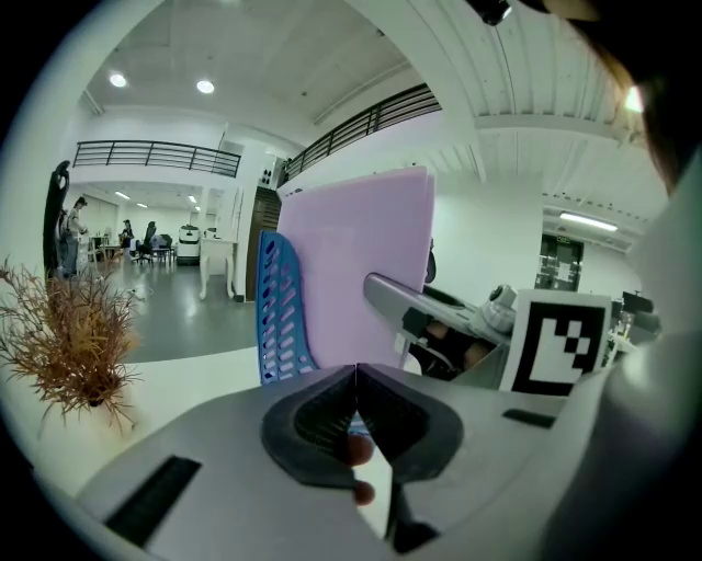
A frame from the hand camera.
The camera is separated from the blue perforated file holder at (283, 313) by 0.23 metres.
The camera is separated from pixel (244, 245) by 1.78 metres.
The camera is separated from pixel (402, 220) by 0.14 metres.
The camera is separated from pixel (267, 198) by 4.35 metres.
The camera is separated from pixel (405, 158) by 2.34 metres.
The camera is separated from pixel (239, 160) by 4.10 metres.
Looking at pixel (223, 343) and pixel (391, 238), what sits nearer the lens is pixel (391, 238).
